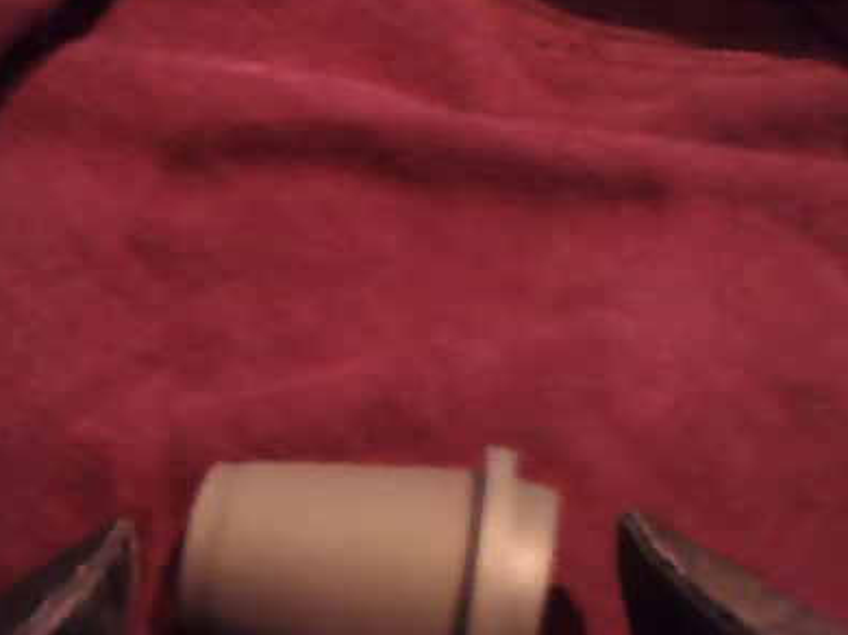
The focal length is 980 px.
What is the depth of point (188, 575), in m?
0.120
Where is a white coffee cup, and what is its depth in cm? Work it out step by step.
Pixel: (385, 581)
Edge pixels: (189, 525), (539, 612)
Apparent size = sqrt((539 - 189)**2 + (612 - 525)**2) = 361 px
Physical size ~ 4.3 cm
Distance = focal length * physical size / apparent size = 980 * 4.3 / 361 = 11.7 cm
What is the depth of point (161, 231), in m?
0.164
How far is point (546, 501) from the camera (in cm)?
11.8
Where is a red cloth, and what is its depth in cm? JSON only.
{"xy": [101, 148], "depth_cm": 17.1}
